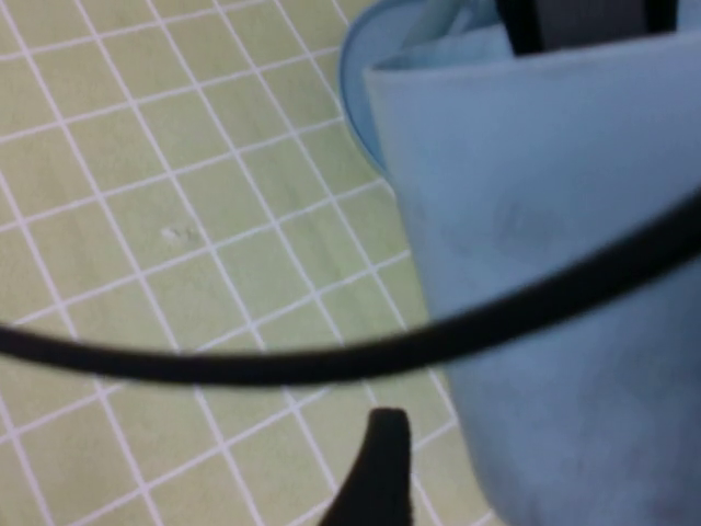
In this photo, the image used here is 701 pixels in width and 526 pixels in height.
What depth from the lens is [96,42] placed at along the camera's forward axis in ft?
1.320

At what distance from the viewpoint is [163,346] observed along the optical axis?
341 mm

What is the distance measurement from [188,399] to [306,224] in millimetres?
124

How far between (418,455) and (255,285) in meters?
0.130

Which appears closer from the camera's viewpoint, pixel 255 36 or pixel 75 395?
pixel 75 395

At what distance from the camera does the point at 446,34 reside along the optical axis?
39.8 cm

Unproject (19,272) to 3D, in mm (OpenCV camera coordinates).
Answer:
(-163, 0, 337)

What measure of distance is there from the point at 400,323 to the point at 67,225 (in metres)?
0.191

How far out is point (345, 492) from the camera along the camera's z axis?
9.1 cm

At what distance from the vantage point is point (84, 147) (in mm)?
372

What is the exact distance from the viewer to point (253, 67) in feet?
1.406

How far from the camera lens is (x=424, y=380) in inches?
15.04

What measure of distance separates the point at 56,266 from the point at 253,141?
136 millimetres

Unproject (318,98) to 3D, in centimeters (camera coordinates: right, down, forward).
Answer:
(-1.6, -11.4, 43.5)

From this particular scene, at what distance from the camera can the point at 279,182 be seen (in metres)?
0.400
